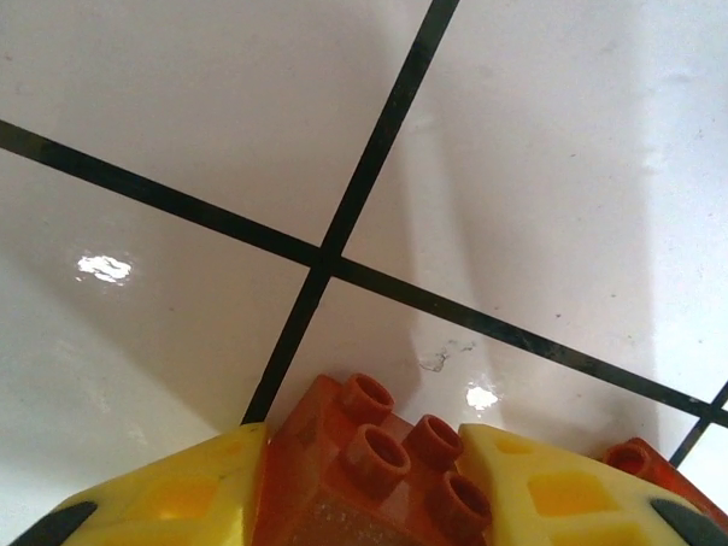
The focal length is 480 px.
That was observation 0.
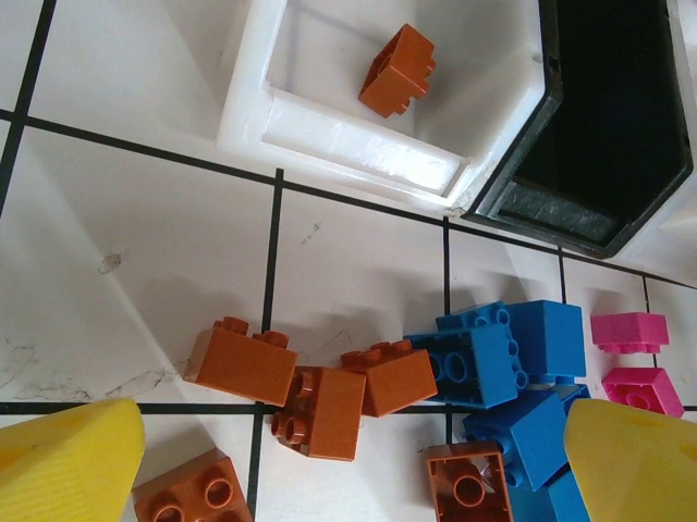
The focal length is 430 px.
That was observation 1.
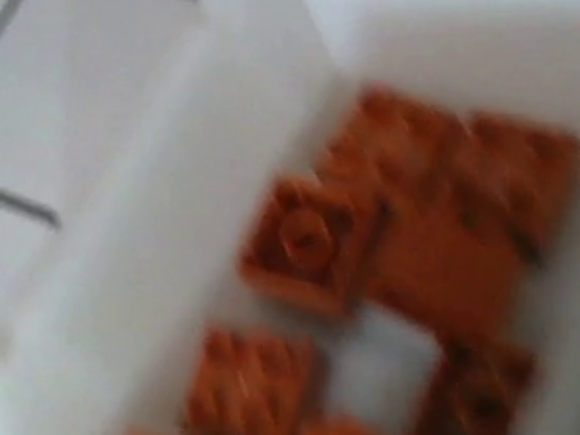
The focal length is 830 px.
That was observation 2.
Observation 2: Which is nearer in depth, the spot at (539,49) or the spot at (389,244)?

The spot at (539,49)

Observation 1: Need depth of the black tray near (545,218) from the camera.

9.2 inches

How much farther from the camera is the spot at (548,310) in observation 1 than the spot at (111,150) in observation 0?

6.0 inches

